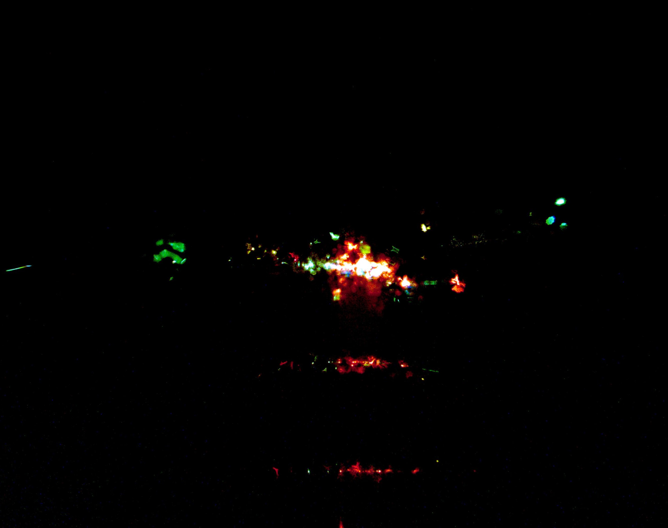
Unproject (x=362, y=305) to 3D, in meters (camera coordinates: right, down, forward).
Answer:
(0.85, 1.51, 8.93)

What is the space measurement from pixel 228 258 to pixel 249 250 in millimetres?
14762

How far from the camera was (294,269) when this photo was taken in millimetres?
42969

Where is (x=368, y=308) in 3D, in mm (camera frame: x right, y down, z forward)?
(1005, 1533, 8500)

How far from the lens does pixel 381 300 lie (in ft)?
32.5

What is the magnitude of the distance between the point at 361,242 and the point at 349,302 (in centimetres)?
6462

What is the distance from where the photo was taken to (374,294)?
38.6 feet

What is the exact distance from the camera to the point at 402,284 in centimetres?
690

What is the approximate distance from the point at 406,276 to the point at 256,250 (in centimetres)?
6963

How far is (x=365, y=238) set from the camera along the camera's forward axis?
2879 inches

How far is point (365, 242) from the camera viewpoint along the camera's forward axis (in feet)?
240

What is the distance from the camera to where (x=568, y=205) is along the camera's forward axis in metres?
12.9

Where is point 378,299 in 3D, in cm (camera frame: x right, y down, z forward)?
(167, 153, 1052)

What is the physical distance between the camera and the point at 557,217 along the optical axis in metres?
13.4

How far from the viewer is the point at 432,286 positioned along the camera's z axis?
6.77m
